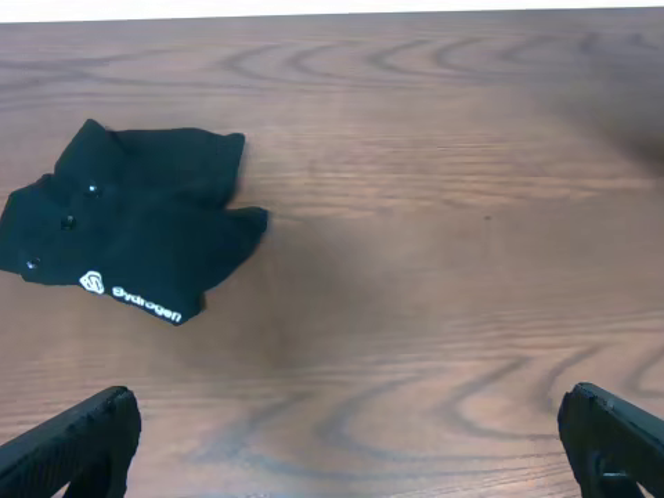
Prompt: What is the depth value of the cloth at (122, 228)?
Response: That's 41 cm.

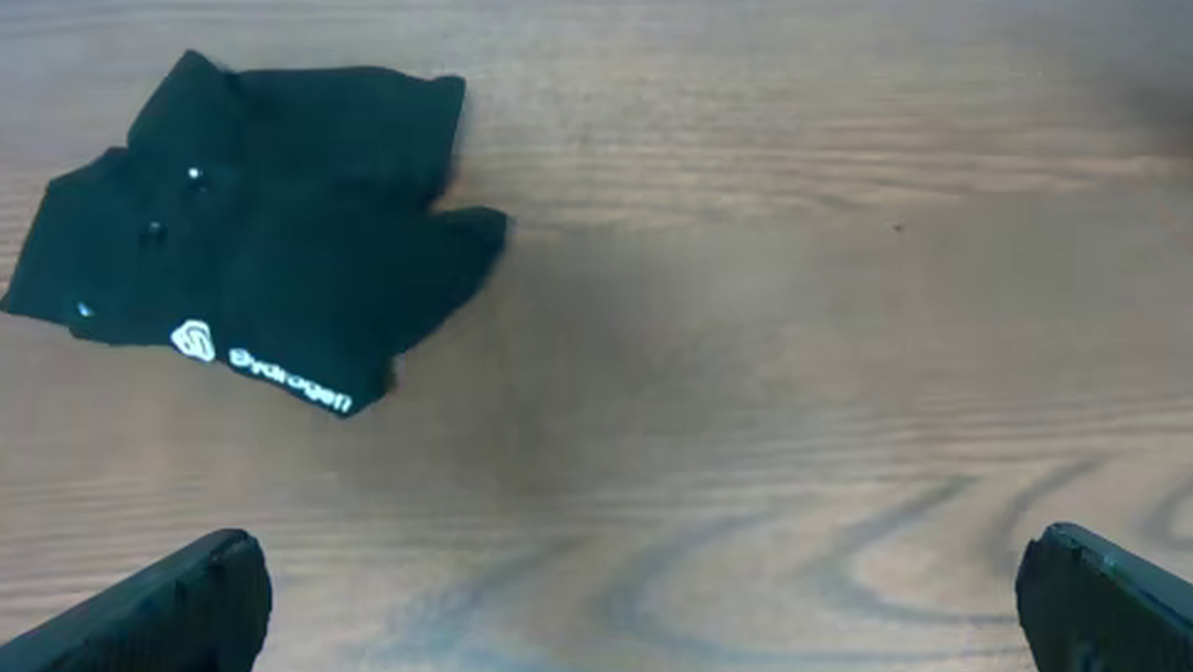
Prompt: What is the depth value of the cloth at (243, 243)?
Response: That's 41 cm.

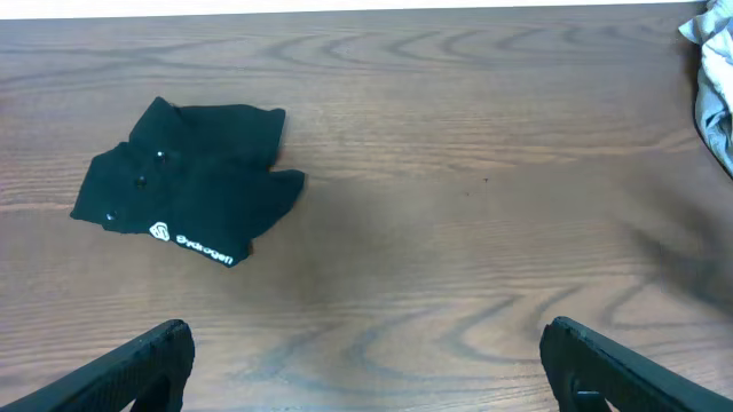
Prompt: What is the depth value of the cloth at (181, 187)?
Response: That's 41 cm.

